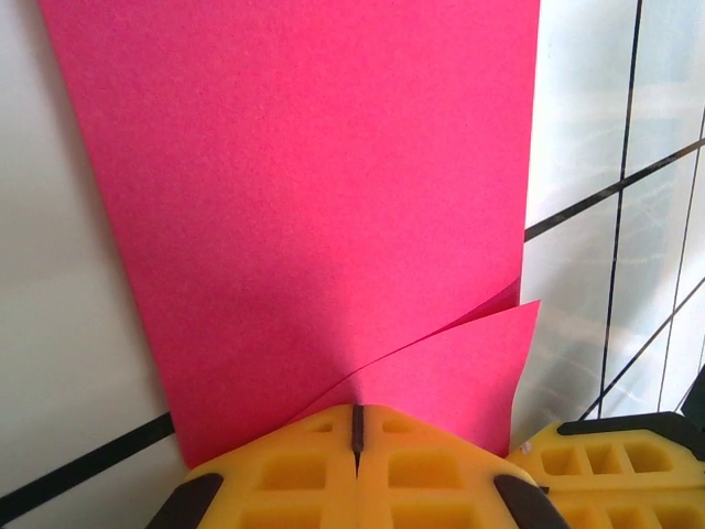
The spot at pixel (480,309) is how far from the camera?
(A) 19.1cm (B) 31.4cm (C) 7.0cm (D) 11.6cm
(D)
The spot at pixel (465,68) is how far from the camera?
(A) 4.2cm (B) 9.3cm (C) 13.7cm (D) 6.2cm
(B)
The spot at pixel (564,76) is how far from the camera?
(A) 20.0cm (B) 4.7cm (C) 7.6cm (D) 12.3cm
(D)
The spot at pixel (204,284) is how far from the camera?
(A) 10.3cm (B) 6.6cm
(B)
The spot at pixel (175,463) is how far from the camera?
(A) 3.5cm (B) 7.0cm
(B)
